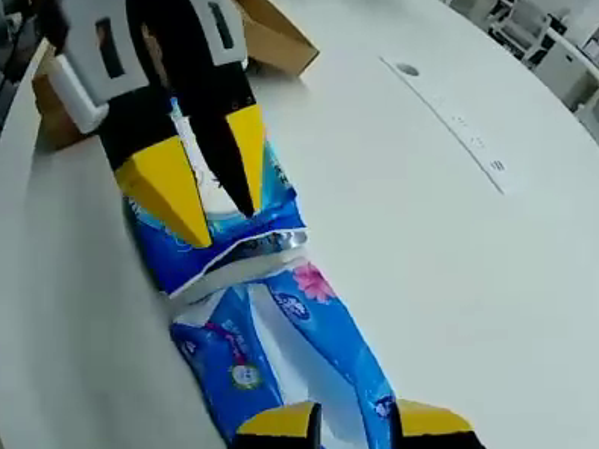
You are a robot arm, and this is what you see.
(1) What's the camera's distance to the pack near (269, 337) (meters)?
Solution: ~0.156 m
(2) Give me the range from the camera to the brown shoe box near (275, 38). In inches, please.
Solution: ~11.4 in
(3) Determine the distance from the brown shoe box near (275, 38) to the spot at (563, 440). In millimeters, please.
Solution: ~497 mm
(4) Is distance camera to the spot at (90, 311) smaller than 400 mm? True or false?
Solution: true
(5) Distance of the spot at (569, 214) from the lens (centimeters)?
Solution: ~34.6 cm
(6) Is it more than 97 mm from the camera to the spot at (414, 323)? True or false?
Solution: true
